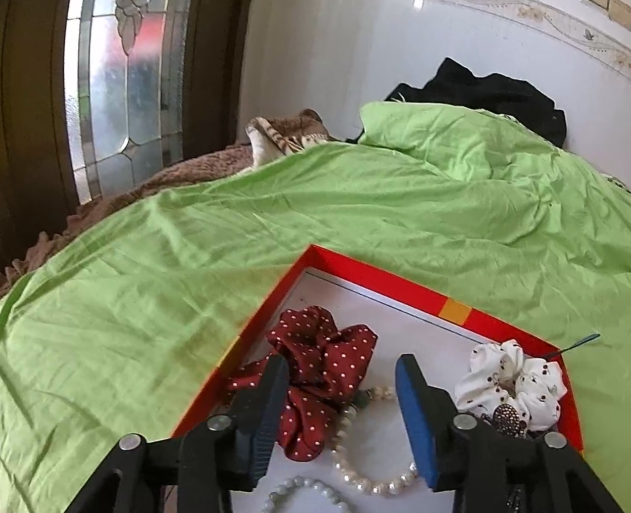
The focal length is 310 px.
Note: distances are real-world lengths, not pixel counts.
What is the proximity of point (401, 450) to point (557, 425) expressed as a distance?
6.07 inches

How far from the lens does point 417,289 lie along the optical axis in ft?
0.820

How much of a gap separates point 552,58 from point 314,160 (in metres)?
0.708

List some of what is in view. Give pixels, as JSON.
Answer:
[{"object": "pearl bracelet", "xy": [371, 450]}, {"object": "stained-glass door", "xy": [118, 71]}]

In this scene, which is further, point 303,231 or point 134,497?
point 303,231

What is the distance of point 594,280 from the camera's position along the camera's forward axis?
1.201ft

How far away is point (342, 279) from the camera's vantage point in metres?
0.268

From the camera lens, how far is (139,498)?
0.158 ft

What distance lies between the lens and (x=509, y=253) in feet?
1.286

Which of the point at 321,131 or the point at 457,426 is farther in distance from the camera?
the point at 321,131

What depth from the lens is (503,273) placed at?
352mm

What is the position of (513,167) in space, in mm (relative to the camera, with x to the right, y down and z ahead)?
(365, -176, 481)

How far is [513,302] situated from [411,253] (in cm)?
13.6

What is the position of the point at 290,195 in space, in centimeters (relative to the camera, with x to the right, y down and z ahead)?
(-3.4, -8.0, 40.3)

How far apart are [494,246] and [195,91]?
87.4 cm

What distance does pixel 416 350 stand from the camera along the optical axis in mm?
225

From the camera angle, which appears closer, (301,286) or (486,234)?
(301,286)

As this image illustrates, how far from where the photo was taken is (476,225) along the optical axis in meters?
0.412
